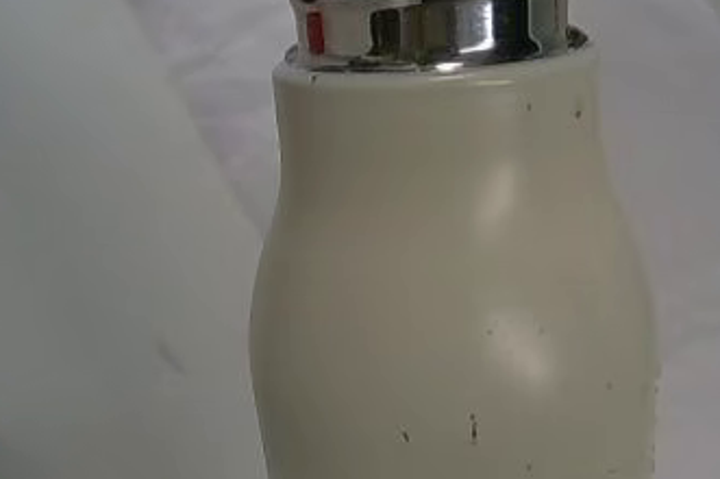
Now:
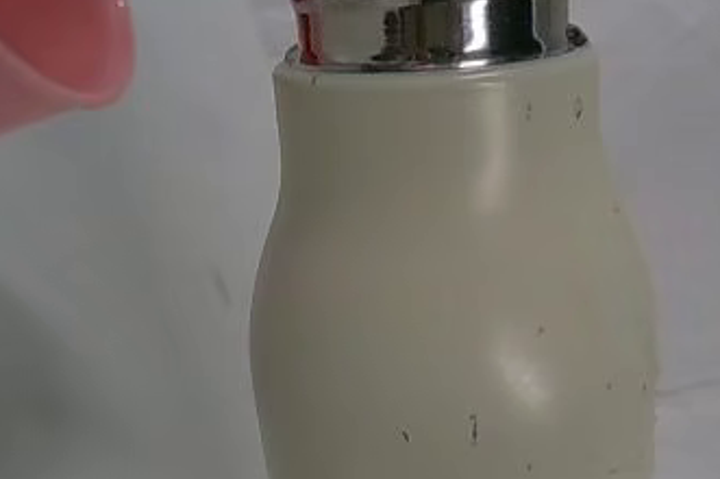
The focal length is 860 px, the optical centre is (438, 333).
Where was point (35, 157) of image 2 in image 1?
out of view
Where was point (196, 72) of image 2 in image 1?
[116, 153]
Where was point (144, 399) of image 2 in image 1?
out of view
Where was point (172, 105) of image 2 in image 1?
[93, 191]
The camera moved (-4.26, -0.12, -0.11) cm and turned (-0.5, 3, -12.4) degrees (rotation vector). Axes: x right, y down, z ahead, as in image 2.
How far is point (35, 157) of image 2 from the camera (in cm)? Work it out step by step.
Same point in image 1: out of view, so can't triangulate
Estimated depth ≈ 28.5 cm
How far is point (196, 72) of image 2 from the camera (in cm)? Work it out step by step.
Same point in image 1: (116, 153)
Lens distortion: small
Corrected for the turn = (116, 153) rotated by (0.5, -3, 12.4) degrees = (112, 70)
Parallax in x = 112 - 196 = -84 px
Pixels from centre = 112 - 438 = -326 px
Depth = (focal length · move right - pixels from centre · move ahead) / parallax = (860 · (-4.26) - (-326) · (-0.11)) / (-84) = (-3663.6 - 35.86) / (-84) = -3699.46 / (-84) = 44.0 cm
